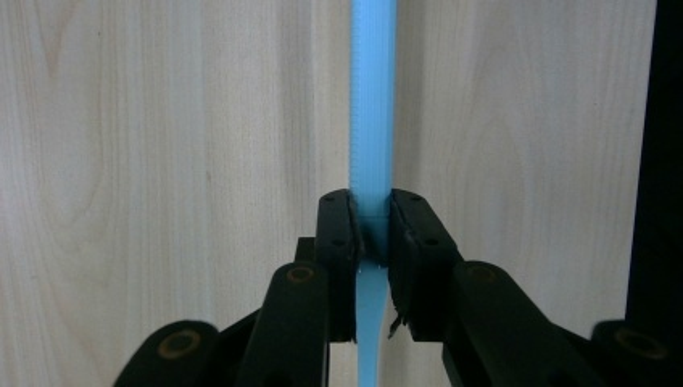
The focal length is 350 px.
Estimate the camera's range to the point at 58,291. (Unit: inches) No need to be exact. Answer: Roughly 6 in.
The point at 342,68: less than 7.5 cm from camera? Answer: No.
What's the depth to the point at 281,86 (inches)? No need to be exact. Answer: Roughly 6 in.
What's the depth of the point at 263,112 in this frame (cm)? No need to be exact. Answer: Roughly 15 cm.
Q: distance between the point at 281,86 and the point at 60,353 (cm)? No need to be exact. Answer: Roughly 17 cm.
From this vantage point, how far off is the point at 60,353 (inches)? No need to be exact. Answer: Roughly 7 in.
